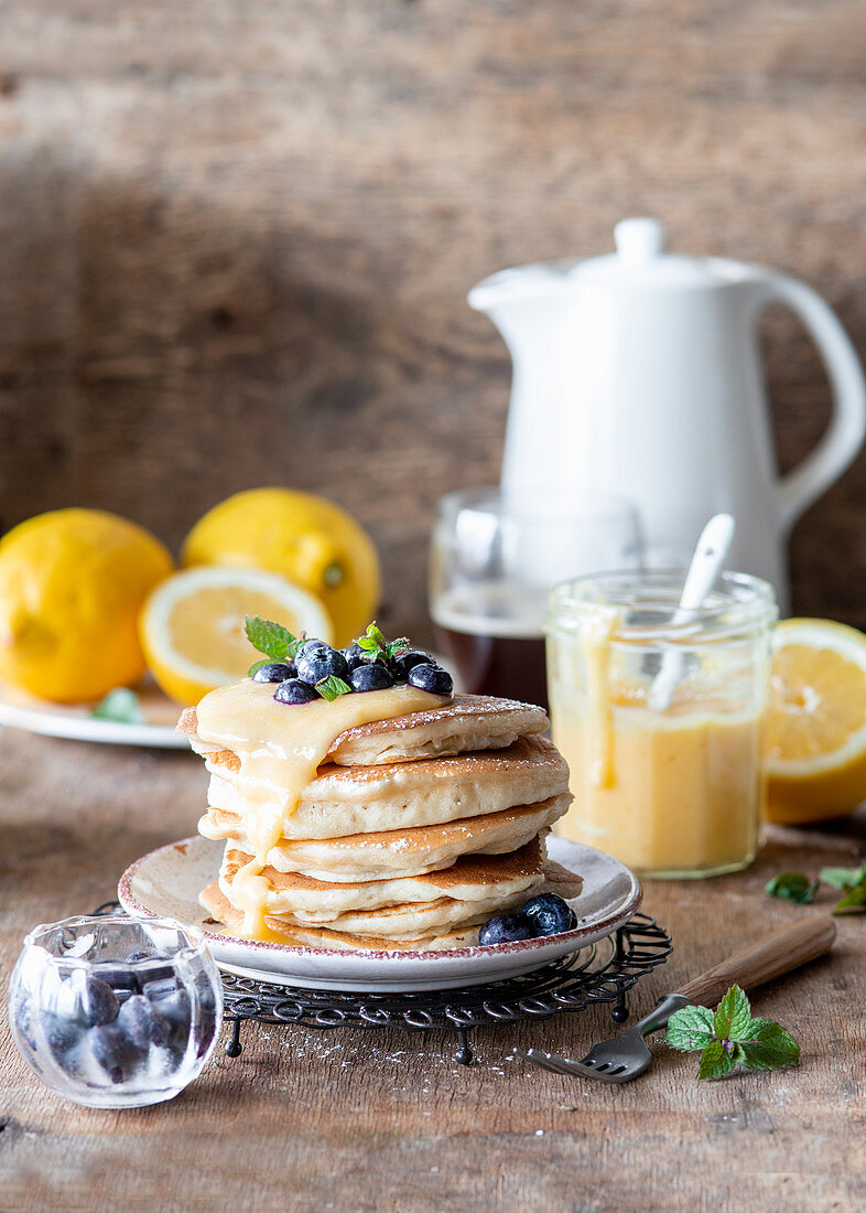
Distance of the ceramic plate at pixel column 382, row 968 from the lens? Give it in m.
0.552
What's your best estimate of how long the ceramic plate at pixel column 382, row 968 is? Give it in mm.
140
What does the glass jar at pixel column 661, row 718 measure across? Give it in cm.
7.5
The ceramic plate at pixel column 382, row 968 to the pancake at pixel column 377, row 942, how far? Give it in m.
0.020
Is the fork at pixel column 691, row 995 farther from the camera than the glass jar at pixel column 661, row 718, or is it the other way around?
glass jar
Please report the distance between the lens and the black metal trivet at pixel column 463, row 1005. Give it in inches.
22.5
